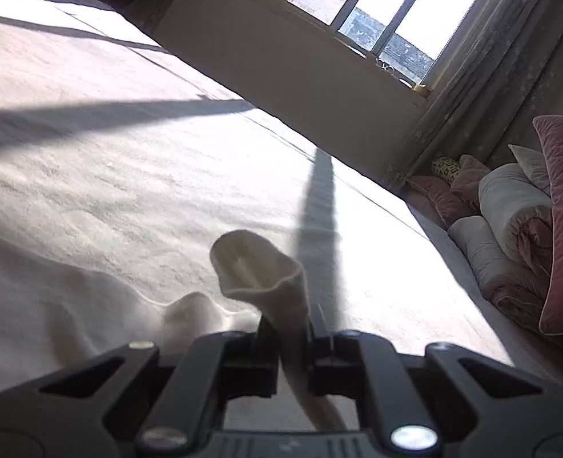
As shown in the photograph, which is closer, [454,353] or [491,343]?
[454,353]

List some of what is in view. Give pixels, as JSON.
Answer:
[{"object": "sleeve", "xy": [261, 275]}]

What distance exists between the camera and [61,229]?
9.40 inches

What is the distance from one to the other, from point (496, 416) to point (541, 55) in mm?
2624

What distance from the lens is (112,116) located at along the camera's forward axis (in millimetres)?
462

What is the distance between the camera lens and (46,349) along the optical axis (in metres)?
0.160

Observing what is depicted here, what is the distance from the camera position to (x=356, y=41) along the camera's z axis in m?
2.348

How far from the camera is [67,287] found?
0.197 meters

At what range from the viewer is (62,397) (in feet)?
0.223

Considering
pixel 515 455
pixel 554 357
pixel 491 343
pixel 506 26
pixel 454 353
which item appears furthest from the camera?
pixel 506 26

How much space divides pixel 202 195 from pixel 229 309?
6.91 inches

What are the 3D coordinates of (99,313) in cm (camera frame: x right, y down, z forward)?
(-9.0, 4.2, 19.6)

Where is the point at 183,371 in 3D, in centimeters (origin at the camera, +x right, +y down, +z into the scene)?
(-2.1, 3.0, 8.5)

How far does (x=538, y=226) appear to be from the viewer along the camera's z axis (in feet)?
2.725

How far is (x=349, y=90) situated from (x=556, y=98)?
1.277 metres

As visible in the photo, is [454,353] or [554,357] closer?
[454,353]

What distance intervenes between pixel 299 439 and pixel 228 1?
250.9 cm

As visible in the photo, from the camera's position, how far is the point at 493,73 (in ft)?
6.679
